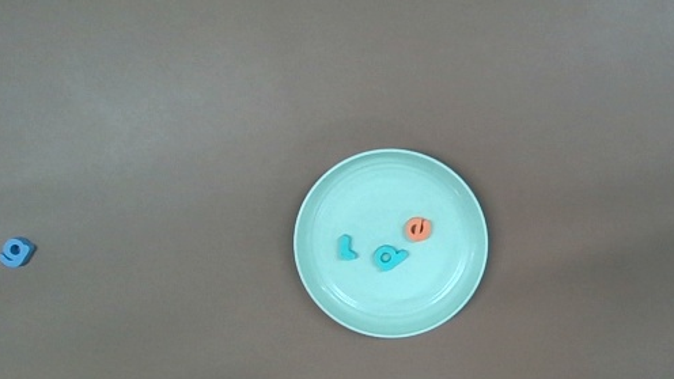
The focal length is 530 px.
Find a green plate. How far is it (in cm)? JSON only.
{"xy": [389, 184], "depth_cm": 54.5}
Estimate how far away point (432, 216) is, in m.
0.554
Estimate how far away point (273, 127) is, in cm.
53.3
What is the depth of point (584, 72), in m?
0.527
